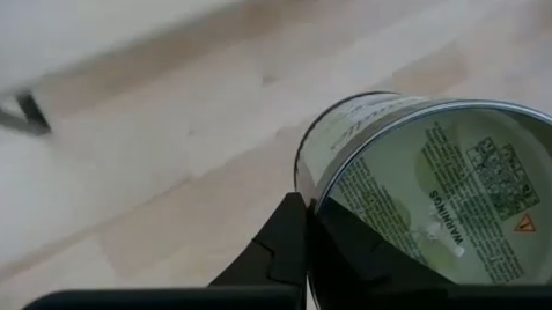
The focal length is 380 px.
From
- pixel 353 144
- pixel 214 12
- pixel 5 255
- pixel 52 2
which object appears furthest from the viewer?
pixel 5 255

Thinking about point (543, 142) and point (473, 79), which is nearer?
point (543, 142)

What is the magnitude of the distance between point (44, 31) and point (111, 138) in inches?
6.05

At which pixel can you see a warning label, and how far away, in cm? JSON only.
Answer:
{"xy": [466, 200], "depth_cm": 12.4}

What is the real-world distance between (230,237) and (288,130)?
0.115 metres

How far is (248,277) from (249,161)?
0.290 metres

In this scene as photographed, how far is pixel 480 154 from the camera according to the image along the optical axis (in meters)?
0.122

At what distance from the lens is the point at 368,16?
402 mm

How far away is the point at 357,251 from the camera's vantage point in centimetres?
7.0

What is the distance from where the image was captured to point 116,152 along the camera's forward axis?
1.009 feet

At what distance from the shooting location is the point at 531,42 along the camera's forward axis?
1.633ft

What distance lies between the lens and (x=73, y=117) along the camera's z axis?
296 millimetres

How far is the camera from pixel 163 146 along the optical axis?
1.057 feet

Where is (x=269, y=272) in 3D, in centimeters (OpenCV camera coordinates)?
(-0.1, 1.9, 6.3)

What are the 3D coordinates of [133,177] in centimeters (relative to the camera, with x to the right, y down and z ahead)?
(-12.0, 1.9, 31.3)

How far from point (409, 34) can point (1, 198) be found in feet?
1.387

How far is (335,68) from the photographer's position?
38.6cm

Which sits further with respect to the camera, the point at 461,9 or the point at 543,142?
the point at 461,9
